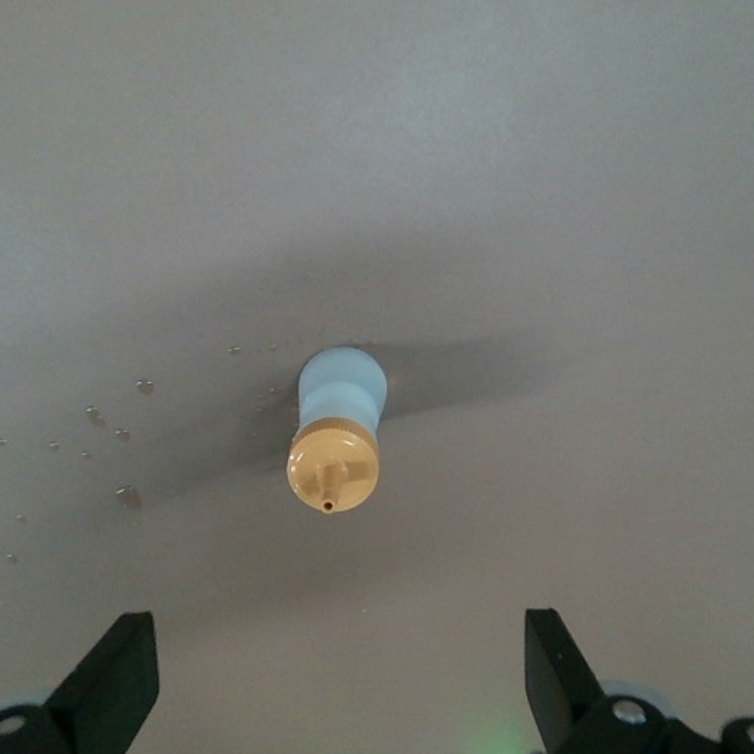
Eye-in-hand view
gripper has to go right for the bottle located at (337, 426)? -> no
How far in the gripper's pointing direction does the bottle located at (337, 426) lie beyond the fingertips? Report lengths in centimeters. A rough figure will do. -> 20
